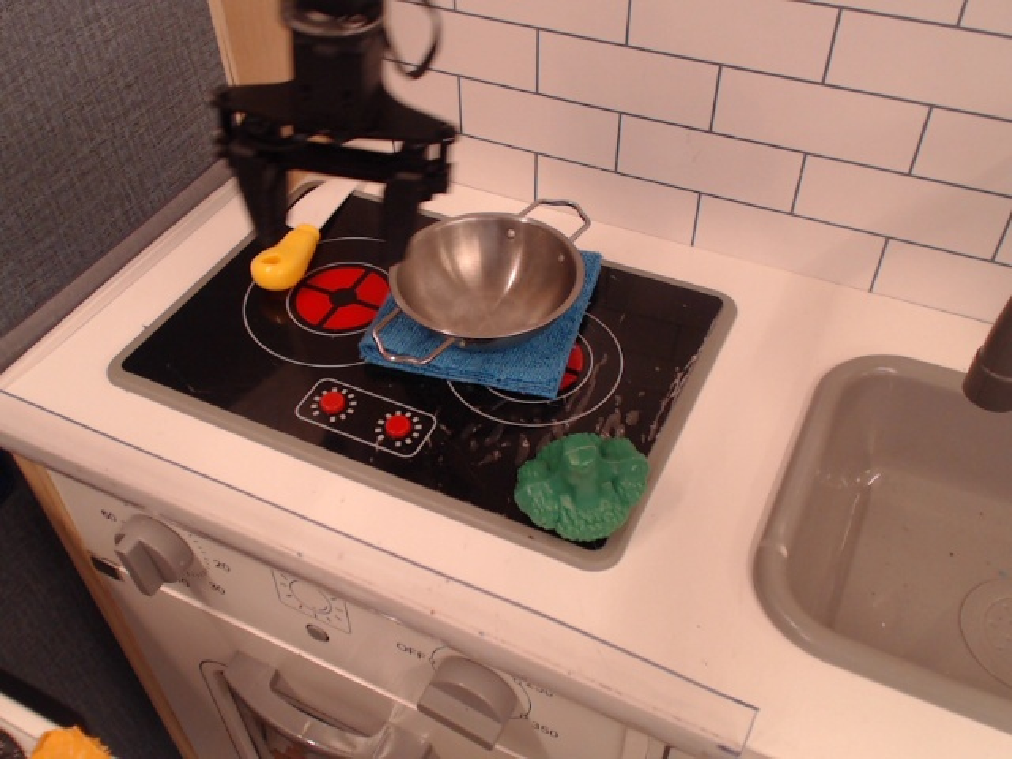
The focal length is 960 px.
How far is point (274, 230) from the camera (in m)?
0.430
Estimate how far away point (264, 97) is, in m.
0.398
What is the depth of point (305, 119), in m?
0.387
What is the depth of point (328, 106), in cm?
38.1
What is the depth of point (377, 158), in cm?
40.8
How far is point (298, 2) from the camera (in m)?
0.354
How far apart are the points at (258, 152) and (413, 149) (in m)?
0.064
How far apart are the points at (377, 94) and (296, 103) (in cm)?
3.8
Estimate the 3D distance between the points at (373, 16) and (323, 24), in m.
0.020
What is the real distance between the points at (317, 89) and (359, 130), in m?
0.023
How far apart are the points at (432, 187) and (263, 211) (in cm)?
7.5
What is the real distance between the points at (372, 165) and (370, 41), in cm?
5.2
